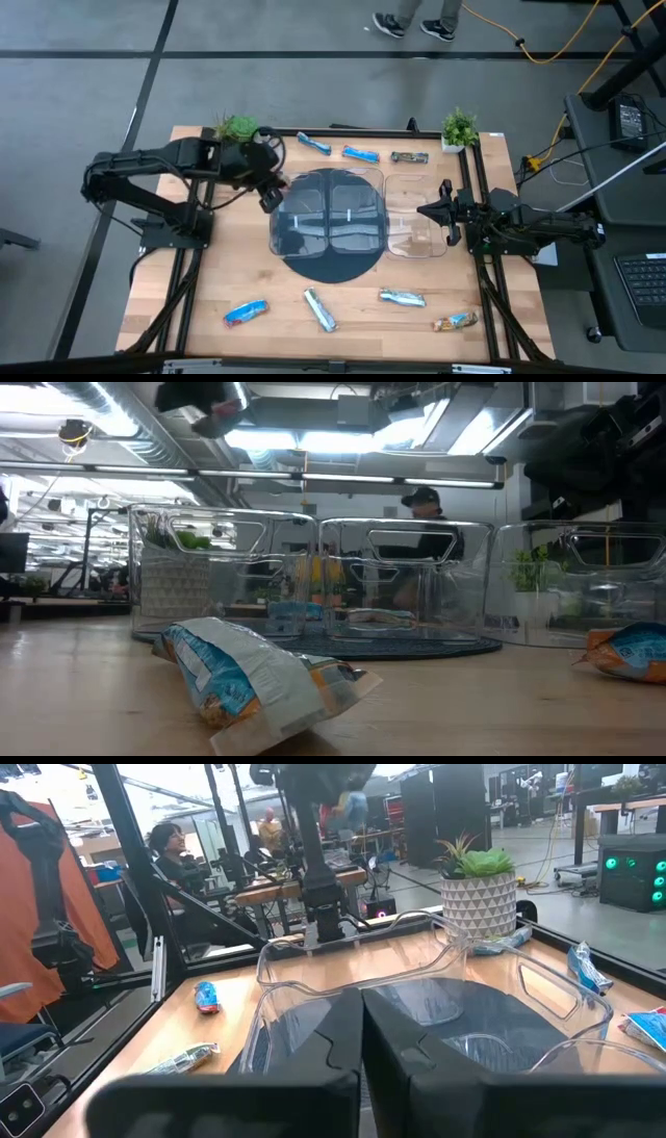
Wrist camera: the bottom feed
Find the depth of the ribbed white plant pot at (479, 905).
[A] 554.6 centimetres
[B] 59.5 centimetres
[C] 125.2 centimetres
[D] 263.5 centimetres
B
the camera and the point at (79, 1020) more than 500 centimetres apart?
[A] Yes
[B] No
B
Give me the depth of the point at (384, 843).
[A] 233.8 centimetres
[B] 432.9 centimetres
B
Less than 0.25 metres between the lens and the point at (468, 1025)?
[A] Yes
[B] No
B
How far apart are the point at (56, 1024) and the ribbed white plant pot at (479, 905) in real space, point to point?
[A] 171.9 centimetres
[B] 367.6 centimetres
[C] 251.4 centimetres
C
